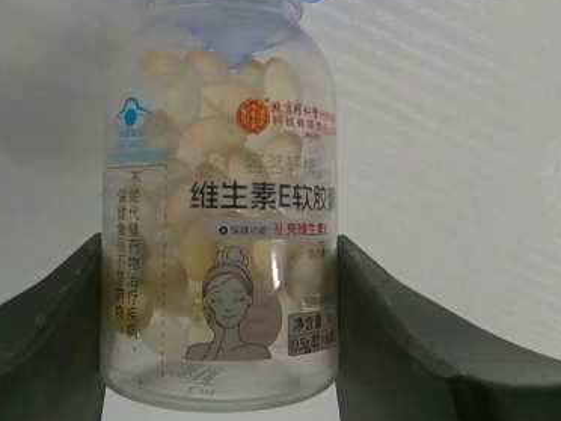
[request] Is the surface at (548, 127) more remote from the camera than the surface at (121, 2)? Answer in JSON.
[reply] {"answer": true}
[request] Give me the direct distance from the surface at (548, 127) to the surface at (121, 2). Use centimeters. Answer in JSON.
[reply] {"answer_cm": 13.9}
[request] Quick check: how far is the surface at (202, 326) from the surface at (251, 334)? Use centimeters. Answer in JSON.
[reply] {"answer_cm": 0.9}
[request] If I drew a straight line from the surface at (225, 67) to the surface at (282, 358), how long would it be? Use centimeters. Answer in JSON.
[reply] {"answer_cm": 5.5}
